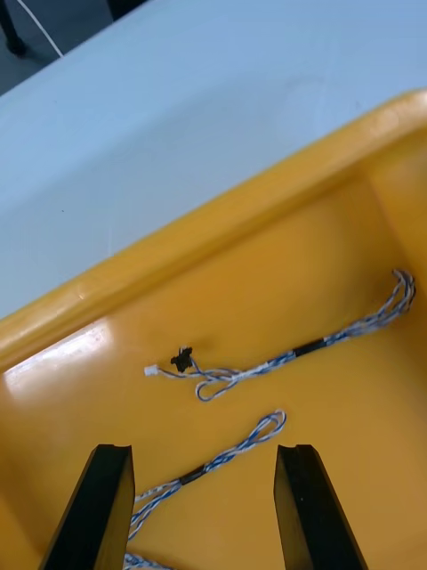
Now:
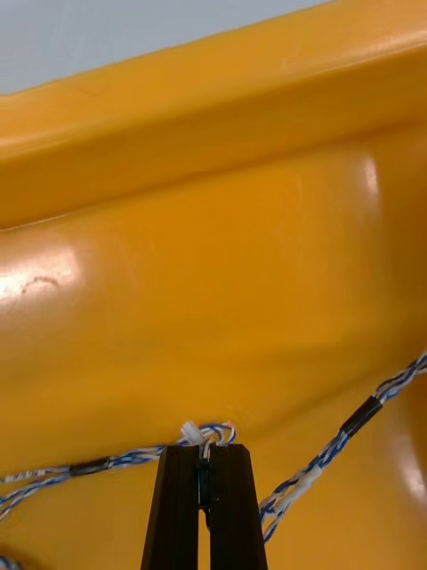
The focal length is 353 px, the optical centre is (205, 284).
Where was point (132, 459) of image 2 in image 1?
[222, 459]
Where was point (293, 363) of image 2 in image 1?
[318, 359]
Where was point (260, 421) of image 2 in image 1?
[306, 407]
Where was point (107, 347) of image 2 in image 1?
[183, 383]
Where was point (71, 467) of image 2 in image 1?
[180, 478]
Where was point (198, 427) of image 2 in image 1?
[264, 424]
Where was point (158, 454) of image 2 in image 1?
[240, 449]
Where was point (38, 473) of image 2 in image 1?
[157, 489]
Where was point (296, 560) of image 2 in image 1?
[365, 506]
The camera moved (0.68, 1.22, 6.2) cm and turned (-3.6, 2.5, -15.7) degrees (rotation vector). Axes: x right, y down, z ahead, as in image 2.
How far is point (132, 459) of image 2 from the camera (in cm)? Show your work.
In image 1: (222, 459)
Lens distortion: small
Corrected for the turn = (222, 459) rotated by (3.6, -2.5, 15.7) degrees = (163, 429)
Shift in x = 163 - 132 = 31 px
Pixels from centre = 163 - 205 = -42 px
Depth = (focal length × move right - pixels from centre × move ahead) / shift = (353 × 0.68 - (-42) × 6.2) / 31 = (240.04 - (-260.4)) / 31 = 500.44 / 31 = 16.1 cm
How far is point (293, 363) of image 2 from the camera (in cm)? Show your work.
In image 1: (318, 359)
Lens distortion: small
Corrected for the turn = (318, 359) rotated by (3.6, -2.5, 15.7) degrees = (279, 361)
Shift in x = 279 - 293 = -14 px
Pixels from centre = 279 - 205 = 74 px
Depth = (focal length × move right - pixels from centre × move ahead) / shift = (353 × 0.68 - 74 × 6.2) / (-14) = (240.04 - 458.8) / (-14) = -218.76 / (-14) = 15.6 cm
